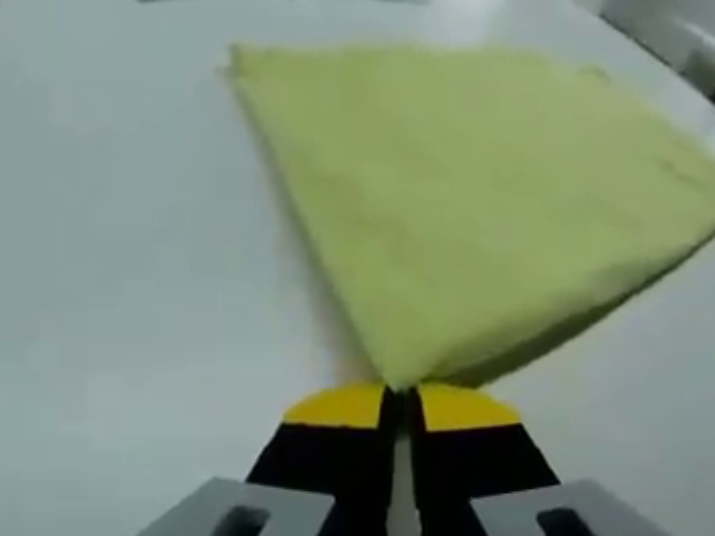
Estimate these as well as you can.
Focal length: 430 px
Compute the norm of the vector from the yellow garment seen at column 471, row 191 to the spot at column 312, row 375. Roughly 0.106m.
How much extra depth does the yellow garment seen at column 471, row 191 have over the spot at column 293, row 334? Roughly 0.045m.
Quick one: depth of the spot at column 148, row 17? Roughly 0.250m.
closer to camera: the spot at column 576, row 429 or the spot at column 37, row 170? The spot at column 576, row 429.
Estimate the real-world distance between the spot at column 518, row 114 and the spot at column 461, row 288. Roughly 0.150m.
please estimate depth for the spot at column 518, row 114 Roughly 0.238m.
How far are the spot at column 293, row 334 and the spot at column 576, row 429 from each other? Roughly 0.102m.
